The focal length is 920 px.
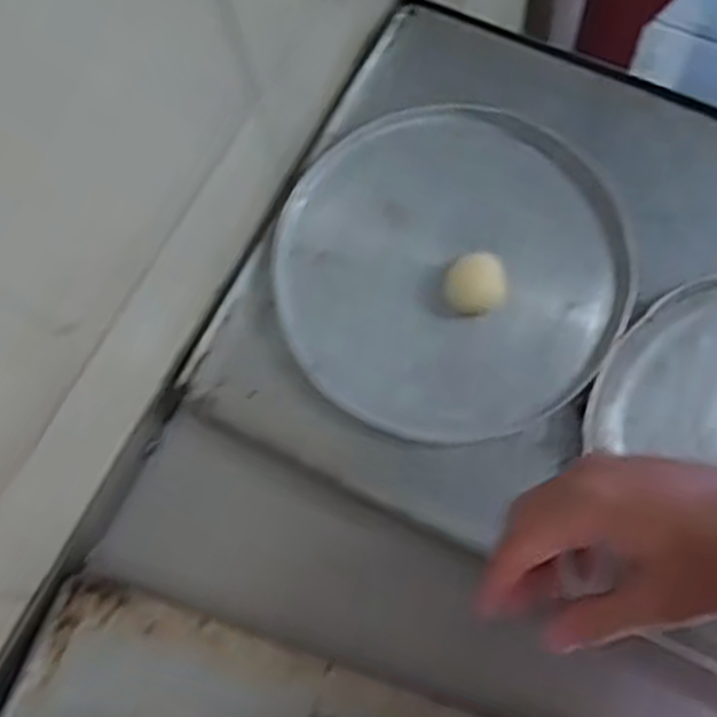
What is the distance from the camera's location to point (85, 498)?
59.8 centimetres

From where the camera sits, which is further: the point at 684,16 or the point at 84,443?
the point at 684,16

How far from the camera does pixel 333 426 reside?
571 millimetres

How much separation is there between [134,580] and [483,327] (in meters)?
0.262

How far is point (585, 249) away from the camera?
0.583 metres

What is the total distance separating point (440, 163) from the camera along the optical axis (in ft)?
1.998

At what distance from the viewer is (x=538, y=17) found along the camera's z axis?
3.553 feet

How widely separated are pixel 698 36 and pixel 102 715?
1.529 m

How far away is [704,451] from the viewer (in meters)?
0.547

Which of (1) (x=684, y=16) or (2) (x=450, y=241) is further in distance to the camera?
(1) (x=684, y=16)

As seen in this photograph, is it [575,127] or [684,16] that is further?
[684,16]

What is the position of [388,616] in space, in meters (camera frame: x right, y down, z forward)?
(0.019, 0.153, 0.564)

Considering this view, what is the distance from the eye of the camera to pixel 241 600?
1.890 ft

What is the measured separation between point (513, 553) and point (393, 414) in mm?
168

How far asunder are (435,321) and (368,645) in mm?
199

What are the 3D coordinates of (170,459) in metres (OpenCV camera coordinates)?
(-0.115, 0.061, 0.591)

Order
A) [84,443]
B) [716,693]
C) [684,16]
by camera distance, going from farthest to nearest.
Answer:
[684,16] > [84,443] > [716,693]

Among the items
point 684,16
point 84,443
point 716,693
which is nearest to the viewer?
point 716,693

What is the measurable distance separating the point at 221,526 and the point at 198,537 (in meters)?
0.015

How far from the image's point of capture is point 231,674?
0.549m

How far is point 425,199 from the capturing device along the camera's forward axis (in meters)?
0.605

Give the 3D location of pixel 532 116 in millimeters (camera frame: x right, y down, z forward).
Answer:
(119, -166, 608)

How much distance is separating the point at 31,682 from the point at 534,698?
286 mm
